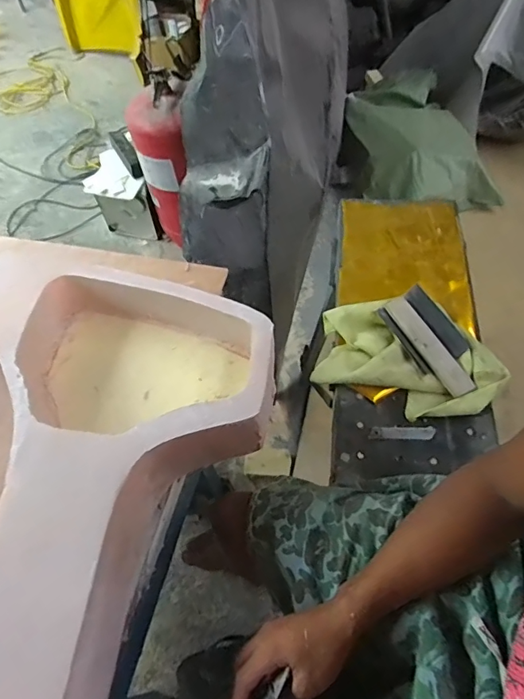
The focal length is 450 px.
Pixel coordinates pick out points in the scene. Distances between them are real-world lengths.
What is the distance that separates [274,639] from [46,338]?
512 mm

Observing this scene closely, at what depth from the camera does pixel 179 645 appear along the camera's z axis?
1146 mm

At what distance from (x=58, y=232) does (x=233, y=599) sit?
5.531 feet

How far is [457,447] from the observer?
690mm

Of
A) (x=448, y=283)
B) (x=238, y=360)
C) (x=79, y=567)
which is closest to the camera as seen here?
(x=79, y=567)

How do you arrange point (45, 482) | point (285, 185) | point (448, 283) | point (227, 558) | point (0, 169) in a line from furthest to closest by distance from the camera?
point (0, 169) > point (285, 185) > point (227, 558) > point (448, 283) > point (45, 482)

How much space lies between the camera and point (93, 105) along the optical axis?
8.159 feet

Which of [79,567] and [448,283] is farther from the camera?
[448,283]

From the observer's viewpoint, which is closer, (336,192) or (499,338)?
(499,338)

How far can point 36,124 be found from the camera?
243.2 cm

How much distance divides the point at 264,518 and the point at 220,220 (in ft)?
2.140

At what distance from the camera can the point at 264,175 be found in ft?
3.308

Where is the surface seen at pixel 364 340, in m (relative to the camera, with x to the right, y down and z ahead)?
(0.175, -0.015, 0.777)

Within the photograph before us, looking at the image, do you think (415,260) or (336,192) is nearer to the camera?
(415,260)

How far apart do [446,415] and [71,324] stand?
60.4 centimetres

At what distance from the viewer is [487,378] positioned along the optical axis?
2.334 feet

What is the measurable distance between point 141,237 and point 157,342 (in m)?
1.341

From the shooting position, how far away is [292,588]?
0.547 m

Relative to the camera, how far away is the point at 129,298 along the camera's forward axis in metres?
0.730

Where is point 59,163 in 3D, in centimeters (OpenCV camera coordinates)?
(-100.1, -91.9, 224.3)

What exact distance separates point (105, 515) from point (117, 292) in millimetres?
366

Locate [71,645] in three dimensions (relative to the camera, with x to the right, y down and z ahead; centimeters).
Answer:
(-17.7, 27.4, 42.1)

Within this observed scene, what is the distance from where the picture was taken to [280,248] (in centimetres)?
141.0
